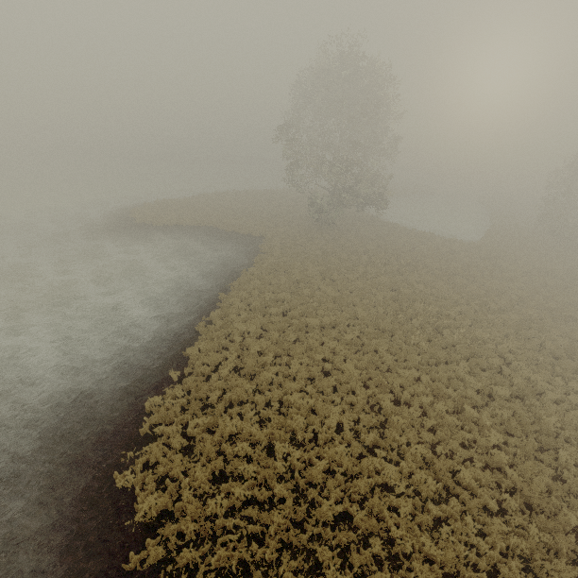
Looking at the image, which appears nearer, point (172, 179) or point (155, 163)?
point (172, 179)

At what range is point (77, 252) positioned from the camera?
82.1 ft

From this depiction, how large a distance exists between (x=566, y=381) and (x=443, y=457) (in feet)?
31.5

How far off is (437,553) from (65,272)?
25.7 m

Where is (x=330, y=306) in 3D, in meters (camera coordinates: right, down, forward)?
(2.67, 1.11, 19.46)

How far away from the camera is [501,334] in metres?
18.3

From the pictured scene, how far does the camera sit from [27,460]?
401 inches

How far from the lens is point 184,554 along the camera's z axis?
316 inches

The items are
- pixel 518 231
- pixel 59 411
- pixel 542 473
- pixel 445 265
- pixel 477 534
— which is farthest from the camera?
pixel 518 231

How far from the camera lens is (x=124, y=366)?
1416 centimetres

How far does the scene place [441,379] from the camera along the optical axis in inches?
573

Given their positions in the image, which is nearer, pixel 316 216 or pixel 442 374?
pixel 442 374

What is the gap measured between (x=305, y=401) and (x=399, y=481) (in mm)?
4134

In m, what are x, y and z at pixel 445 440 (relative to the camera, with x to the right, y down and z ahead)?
(6.05, 5.84, 11.67)

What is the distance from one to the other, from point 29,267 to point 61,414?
51.8 feet

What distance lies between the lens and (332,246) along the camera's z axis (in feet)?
99.1

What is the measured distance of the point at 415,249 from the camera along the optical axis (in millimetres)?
30878

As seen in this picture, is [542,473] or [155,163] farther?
[155,163]

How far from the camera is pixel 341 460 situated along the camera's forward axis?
33.6ft

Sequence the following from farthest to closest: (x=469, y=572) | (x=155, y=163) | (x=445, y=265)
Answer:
(x=155, y=163) → (x=445, y=265) → (x=469, y=572)

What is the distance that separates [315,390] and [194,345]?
264 inches
